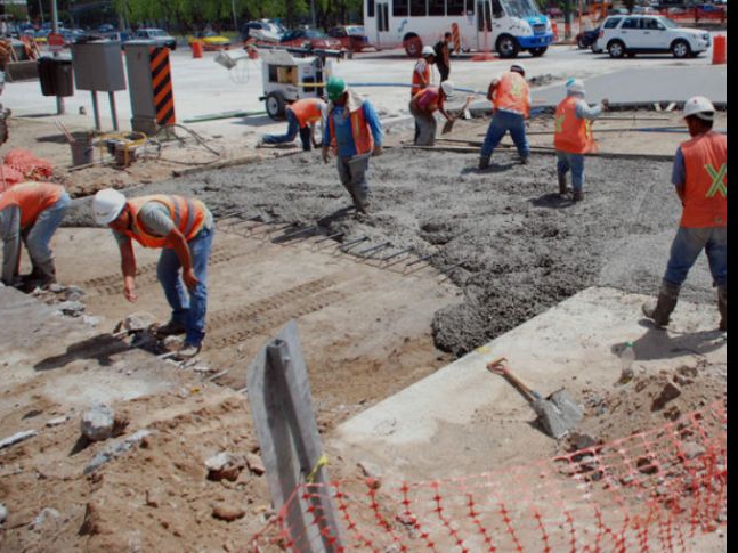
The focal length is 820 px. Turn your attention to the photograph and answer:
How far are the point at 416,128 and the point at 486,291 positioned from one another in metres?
6.94

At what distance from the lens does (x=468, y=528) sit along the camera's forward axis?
399 cm

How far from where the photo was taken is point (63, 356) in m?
6.18

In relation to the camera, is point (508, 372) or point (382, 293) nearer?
point (508, 372)

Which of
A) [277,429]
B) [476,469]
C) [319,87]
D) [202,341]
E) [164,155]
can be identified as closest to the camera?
[277,429]

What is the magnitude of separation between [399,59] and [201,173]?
78.1 feet

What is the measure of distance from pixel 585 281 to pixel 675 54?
24.4 metres

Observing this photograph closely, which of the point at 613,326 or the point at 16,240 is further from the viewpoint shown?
the point at 16,240

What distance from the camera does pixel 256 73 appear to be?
28466mm

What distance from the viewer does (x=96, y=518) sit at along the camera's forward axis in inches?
144

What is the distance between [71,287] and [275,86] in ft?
34.0

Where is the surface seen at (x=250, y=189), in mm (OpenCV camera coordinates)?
(-1649, -1205, 11315)

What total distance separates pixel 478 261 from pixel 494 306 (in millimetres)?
1105

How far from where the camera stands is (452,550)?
12.6 feet

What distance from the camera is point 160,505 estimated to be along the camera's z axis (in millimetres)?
3864

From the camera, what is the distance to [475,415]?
518 cm

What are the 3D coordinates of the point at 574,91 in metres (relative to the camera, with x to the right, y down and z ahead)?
(2.37, -2.13, 9.43)

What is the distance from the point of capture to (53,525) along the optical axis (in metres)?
3.87

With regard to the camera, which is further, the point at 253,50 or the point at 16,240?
the point at 253,50

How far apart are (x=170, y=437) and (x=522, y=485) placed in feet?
6.38

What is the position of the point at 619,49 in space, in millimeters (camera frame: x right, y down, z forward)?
(9216, -8338, 30078)

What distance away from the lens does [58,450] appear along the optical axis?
15.5 feet

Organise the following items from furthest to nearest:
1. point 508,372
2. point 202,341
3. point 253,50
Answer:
point 253,50 > point 202,341 > point 508,372
